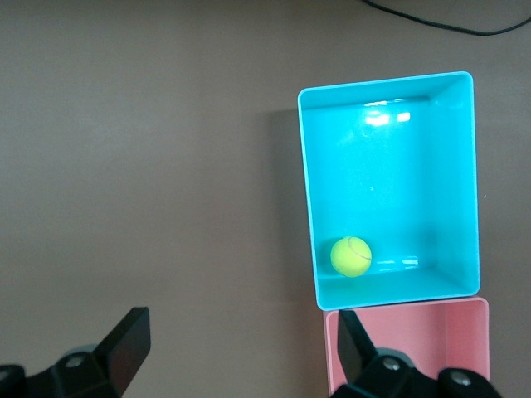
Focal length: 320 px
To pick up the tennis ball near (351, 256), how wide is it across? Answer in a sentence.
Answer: I'd say 0.064 m.
